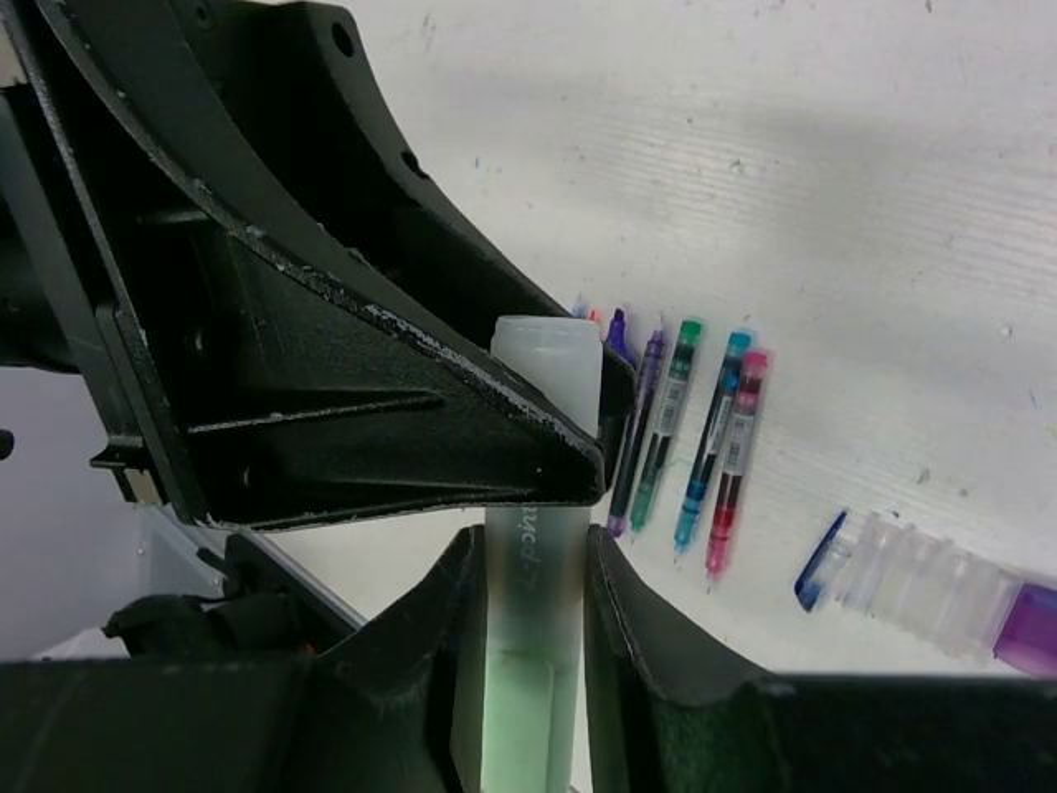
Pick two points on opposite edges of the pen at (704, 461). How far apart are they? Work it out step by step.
Actual size ≈ 12.3 cm
Edges: (677, 557), (742, 332)
Size in the image = √((742 - 677)² + (557 - 332)²) = 234 px
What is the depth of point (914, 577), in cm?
27.7
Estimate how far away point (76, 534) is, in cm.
68.0
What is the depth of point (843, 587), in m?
0.295
